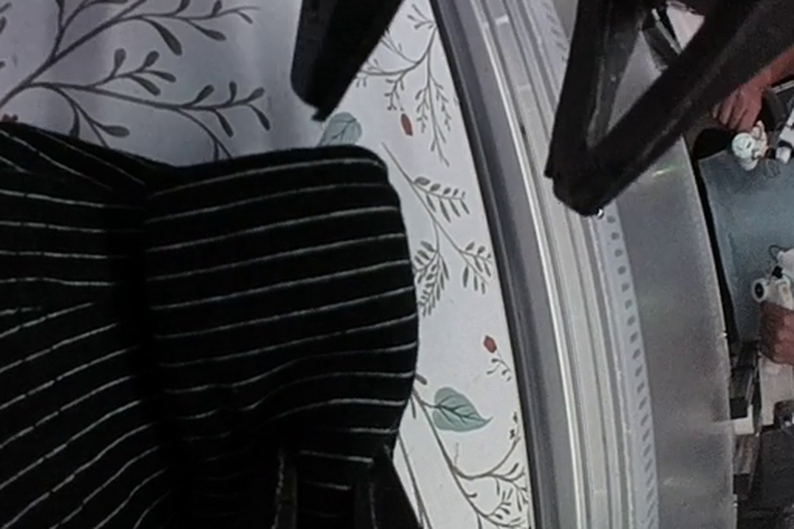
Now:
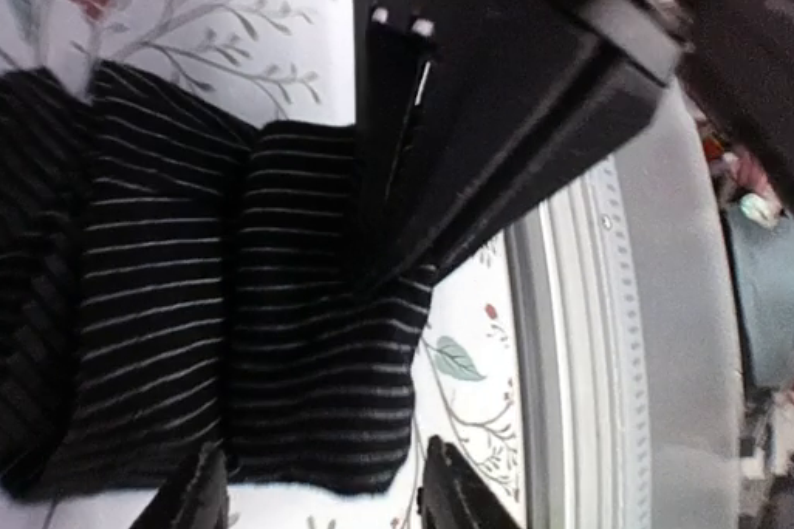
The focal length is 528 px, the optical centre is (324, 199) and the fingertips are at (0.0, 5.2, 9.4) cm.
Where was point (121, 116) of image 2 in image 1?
out of view
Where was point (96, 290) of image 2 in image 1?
out of view
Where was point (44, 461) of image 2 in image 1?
out of view
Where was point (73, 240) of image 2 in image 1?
out of view
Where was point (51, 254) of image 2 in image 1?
out of view
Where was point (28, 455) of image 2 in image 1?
out of view
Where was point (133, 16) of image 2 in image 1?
[15, 47]
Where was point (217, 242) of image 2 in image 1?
[138, 349]
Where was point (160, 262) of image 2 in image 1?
[66, 404]
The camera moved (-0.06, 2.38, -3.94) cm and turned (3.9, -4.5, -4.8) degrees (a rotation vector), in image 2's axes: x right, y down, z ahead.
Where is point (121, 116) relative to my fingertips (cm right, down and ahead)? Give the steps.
Same point in image 1: out of view, so can't triangulate
Estimated depth ≈ 11.9 cm
Right of the camera ≈ -4.8 cm
Down from the camera ≈ -2.0 cm
Offset = (right, down, depth) - fingertips = (-4.8, -2.0, 11.9) - (0.0, 5.2, 9.4) = (-4.8, -7.2, 2.5) cm
Would closing now pinch that exact spot? no
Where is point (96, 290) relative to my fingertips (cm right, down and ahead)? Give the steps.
Same point in image 1: out of view, so can't triangulate
Estimated depth ≈ 10.4 cm
Right of the camera ≈ -4.8 cm
Down from the camera ≈ 1.9 cm
Offset = (right, down, depth) - fingertips = (-4.8, 1.9, 10.4) - (0.0, 5.2, 9.4) = (-4.8, -3.3, 1.0) cm
Would closing now pinch that exact spot? no
